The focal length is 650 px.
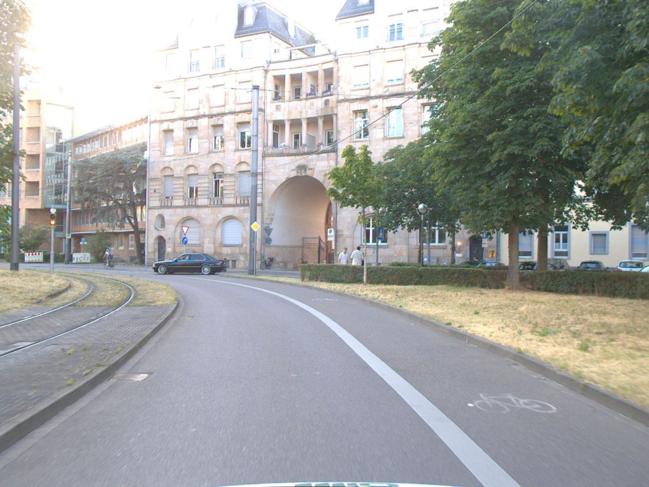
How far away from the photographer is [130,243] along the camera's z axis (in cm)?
7781

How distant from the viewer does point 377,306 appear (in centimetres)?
2073

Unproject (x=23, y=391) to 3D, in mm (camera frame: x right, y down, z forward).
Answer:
(-3730, 1739, 8058)

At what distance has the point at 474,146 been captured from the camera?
2354 cm

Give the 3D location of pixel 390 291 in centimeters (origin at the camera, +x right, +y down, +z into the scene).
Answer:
(276, 193, 2746)

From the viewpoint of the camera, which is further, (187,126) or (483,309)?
(187,126)

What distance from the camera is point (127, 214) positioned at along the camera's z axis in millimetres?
64087

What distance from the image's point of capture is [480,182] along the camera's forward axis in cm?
2262

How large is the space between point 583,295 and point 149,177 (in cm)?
5036

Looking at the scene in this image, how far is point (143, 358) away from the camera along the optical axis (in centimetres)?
1065

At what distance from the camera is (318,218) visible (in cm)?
6592

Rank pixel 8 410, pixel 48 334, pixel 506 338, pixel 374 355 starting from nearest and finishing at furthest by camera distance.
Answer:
pixel 8 410 < pixel 374 355 < pixel 506 338 < pixel 48 334

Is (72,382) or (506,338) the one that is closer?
(72,382)

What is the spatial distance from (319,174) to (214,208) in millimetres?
10946

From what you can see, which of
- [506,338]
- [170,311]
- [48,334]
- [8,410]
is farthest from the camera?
[170,311]

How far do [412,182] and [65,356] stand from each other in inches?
790

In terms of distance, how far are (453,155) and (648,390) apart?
51.3 feet

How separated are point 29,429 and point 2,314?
1164 cm

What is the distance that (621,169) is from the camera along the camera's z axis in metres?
15.2

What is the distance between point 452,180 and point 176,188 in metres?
43.4

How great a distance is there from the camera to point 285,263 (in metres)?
60.6

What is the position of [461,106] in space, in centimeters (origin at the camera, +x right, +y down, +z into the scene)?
(495, -475, 2380)

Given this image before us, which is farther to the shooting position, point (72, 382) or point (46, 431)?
point (72, 382)
